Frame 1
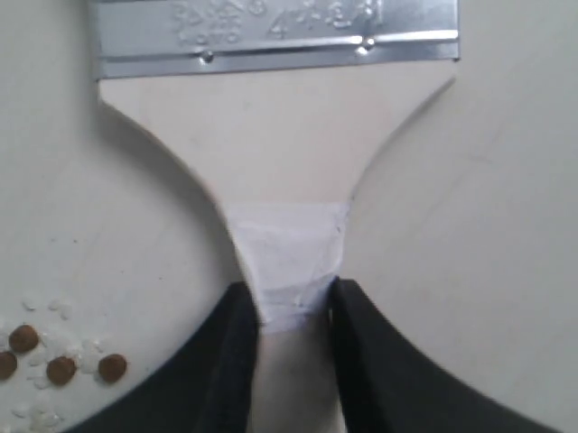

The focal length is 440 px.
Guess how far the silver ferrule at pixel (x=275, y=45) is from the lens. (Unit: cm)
11.5 centimetres
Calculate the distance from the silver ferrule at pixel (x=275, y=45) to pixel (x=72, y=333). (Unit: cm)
10.0 centimetres
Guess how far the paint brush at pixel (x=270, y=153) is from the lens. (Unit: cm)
11.8 centimetres
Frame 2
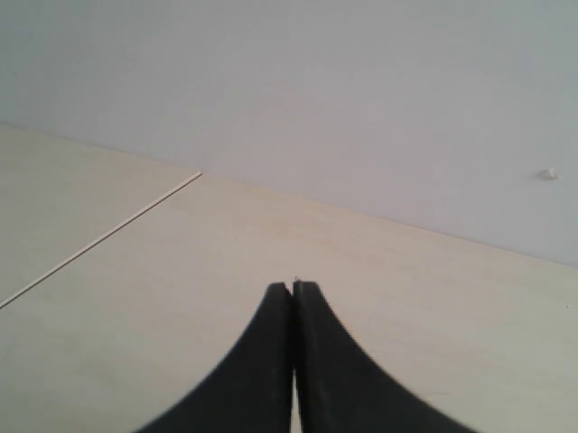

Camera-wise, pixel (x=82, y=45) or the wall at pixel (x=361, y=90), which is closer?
the wall at pixel (x=361, y=90)
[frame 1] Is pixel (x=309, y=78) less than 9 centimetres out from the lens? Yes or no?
no
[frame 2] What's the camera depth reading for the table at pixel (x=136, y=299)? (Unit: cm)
43.6 centimetres
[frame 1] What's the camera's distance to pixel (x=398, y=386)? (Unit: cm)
7.0 centimetres
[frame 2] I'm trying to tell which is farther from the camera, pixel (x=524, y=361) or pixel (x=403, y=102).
pixel (x=403, y=102)
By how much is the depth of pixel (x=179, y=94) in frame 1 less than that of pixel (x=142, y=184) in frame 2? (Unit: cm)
55.7 centimetres
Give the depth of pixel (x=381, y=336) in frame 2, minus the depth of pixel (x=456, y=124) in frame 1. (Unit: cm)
31.7 centimetres
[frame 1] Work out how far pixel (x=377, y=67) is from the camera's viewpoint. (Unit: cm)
11.6 centimetres
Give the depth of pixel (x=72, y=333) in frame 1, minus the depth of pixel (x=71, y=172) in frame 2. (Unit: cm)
-54.3 centimetres
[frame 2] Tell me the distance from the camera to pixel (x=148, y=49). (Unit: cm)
65.2 centimetres
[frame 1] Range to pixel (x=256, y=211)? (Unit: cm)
11.7 centimetres
